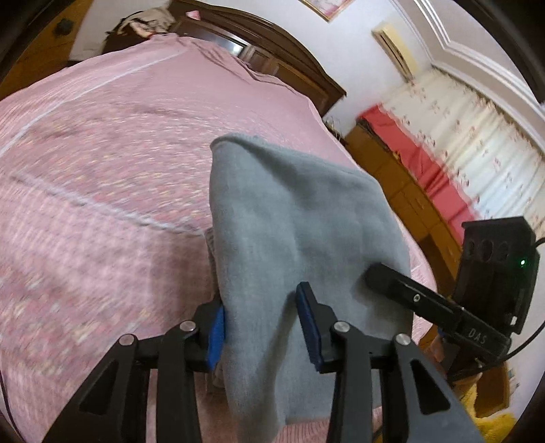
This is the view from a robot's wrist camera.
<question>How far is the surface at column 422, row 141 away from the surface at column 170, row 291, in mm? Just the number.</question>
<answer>2715</answer>
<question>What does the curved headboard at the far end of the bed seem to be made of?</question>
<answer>Dark brown wood</answer>
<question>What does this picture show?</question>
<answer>It shows a grey cloth item by a black gripper over a bed with a pink patterned cover.</answer>
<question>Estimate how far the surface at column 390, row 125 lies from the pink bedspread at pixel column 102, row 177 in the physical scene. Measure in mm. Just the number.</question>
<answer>2802</answer>
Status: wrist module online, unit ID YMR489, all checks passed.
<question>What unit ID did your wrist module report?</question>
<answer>YMR489</answer>
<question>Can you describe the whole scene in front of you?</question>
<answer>I'm looking at a bedroom from a tilted angle, with a bed covered in a pink patterned spread and a dark curved headboard at the far end. A grey piece of fabric is in front of me, near the black fingers of my gripper. Along the right side there are wooden furniture, something red, and pale curtains.</answer>
